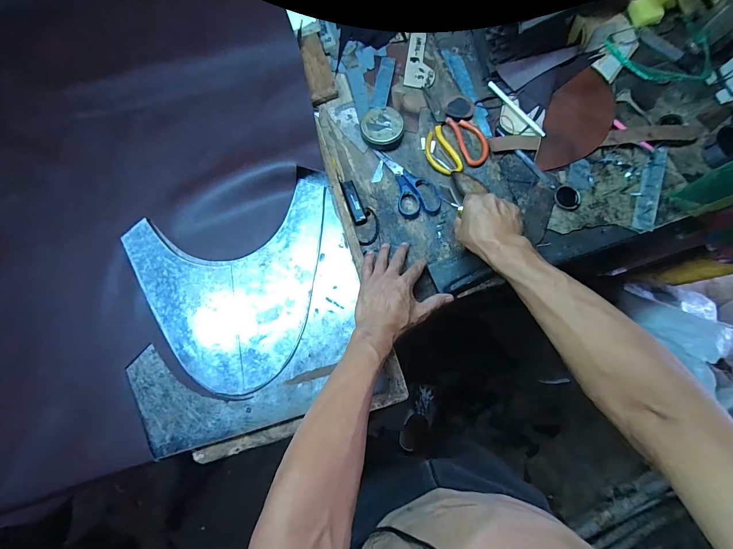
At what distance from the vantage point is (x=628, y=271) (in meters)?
1.16

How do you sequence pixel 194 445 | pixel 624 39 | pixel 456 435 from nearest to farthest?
pixel 194 445
pixel 624 39
pixel 456 435

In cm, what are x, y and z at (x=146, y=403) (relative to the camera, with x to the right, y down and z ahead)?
(-32.3, 19.0, 47.9)

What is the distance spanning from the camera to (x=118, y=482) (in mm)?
1333

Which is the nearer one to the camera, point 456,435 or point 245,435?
point 245,435

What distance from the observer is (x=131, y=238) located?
21.39 inches

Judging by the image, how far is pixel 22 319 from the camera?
686 millimetres

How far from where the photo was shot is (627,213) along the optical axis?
53.9 cm

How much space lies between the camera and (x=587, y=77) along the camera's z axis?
1.949ft

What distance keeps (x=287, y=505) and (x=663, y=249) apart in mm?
1266

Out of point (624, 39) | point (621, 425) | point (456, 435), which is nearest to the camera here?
point (621, 425)

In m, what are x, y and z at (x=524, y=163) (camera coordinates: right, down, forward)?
(0.278, -0.196, 0.573)

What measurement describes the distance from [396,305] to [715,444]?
306 mm

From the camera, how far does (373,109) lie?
57.4cm

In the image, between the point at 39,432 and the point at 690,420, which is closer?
the point at 690,420

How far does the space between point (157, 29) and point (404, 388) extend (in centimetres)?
78.3

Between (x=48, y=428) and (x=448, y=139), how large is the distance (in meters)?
0.80

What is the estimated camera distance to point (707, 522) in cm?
20.8

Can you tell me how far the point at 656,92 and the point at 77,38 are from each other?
1068 millimetres

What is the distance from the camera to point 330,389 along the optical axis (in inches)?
13.42

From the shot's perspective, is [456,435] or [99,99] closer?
[99,99]

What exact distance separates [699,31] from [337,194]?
0.70 metres

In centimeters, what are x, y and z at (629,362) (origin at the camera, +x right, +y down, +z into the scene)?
(23.6, 7.9, 29.2)
